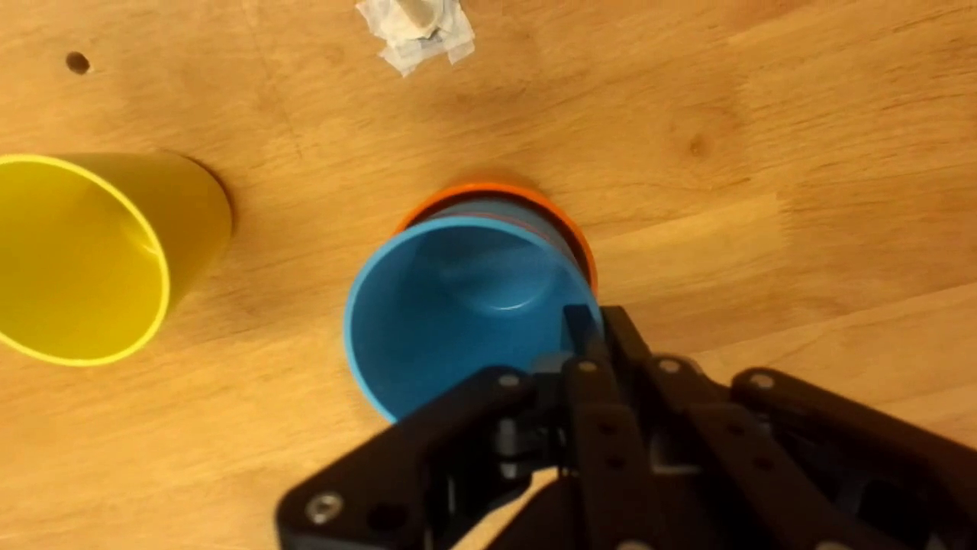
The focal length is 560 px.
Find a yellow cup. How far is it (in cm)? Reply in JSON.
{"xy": [113, 216], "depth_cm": 26.7}
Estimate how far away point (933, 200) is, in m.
0.28
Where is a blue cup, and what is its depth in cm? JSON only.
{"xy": [462, 291], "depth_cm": 25.1}
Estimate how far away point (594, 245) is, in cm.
28.1
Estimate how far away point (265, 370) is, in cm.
30.4
